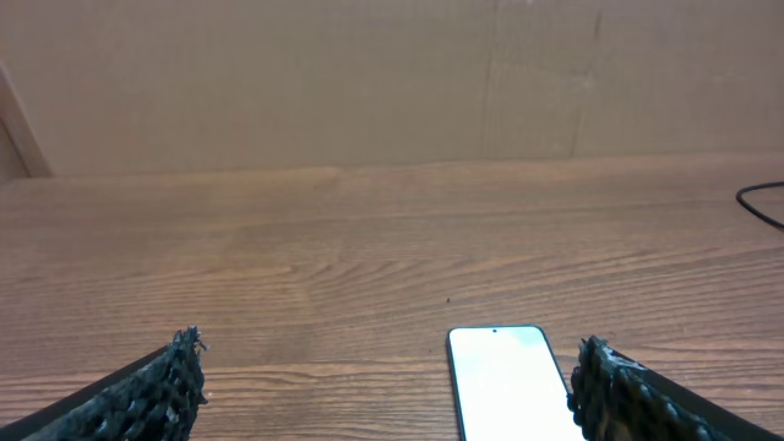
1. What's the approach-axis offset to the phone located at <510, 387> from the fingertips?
12.1 centimetres
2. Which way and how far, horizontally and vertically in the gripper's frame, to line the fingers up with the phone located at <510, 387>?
8.0 centimetres right, then 14.7 centimetres down
